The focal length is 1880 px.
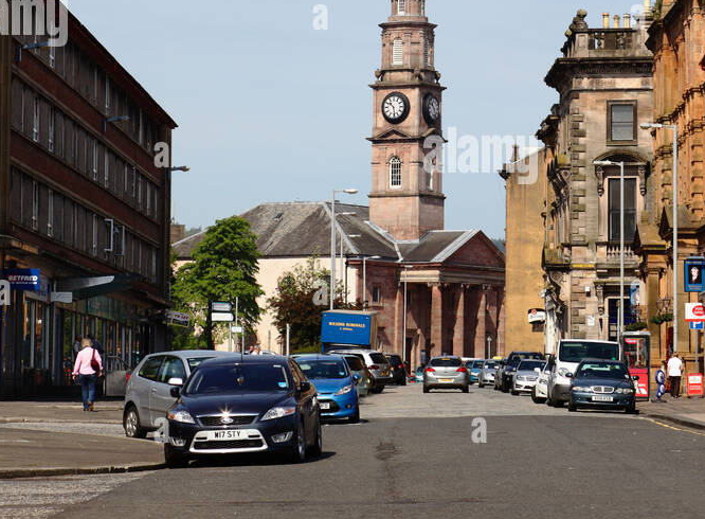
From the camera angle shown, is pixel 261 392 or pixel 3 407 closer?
pixel 261 392

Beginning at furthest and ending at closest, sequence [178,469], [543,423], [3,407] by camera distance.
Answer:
1. [3,407]
2. [543,423]
3. [178,469]

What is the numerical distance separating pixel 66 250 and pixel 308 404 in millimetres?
46558

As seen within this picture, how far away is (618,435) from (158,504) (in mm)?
15650

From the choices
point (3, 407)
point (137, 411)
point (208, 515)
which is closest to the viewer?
point (208, 515)

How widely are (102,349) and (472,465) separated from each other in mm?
56941

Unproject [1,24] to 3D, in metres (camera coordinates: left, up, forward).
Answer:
(10.32, 6.92, 56.06)

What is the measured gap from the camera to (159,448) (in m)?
28.7

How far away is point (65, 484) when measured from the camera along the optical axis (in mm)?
21475

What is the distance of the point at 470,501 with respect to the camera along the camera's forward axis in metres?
18.0

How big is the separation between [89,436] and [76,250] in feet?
143

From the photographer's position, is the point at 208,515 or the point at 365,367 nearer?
the point at 208,515

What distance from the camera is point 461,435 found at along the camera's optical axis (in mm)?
32924

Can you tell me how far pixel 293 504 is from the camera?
17.9 meters

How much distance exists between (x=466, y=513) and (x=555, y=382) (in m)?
37.9

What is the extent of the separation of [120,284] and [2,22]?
38.6 ft

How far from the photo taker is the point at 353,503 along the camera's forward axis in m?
17.9

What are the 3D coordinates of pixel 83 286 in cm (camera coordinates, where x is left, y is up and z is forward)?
(908, -90, 6435)

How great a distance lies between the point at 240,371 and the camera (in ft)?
83.1

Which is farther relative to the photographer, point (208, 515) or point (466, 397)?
point (466, 397)

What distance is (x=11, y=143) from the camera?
59.1 m

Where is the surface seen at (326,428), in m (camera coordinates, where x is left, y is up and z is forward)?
(0.51, -3.36, 37.61)

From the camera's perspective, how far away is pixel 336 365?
137 ft
